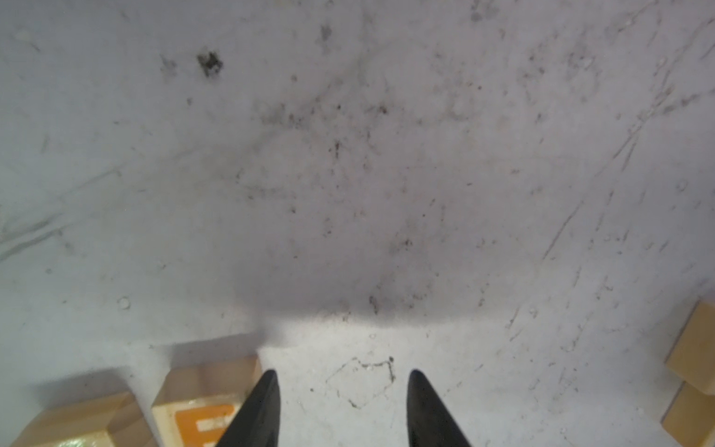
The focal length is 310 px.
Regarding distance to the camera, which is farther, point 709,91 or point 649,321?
point 649,321

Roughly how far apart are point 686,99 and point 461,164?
2.97 inches

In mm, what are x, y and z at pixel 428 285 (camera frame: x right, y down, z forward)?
(24, 20, 110)

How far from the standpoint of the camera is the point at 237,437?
70 millimetres

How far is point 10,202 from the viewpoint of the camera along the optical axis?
83 millimetres

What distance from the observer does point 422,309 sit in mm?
113

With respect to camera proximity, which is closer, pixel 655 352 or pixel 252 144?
pixel 252 144

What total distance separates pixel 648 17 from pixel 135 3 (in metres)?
0.141

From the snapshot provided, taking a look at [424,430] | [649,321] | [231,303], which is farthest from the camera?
[649,321]

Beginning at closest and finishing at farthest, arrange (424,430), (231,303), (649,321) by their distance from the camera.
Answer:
1. (424,430)
2. (231,303)
3. (649,321)

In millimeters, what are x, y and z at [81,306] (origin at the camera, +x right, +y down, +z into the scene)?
(-86, 24, 95)

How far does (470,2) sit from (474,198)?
0.053 metres

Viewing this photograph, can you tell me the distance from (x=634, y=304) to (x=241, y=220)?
14.9 centimetres

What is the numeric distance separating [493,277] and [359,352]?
0.178 feet

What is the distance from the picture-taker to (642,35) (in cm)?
9.4

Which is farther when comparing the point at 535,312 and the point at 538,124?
the point at 535,312

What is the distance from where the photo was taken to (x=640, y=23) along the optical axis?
3.64 inches

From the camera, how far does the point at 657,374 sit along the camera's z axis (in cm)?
14.0

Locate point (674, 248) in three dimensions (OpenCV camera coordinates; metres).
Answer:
(0.117, 0.008, 0.120)

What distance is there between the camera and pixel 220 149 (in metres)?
0.087

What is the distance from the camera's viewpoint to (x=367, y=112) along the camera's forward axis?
8.9 cm

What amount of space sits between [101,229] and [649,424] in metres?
0.232

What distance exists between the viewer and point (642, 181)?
0.359ft
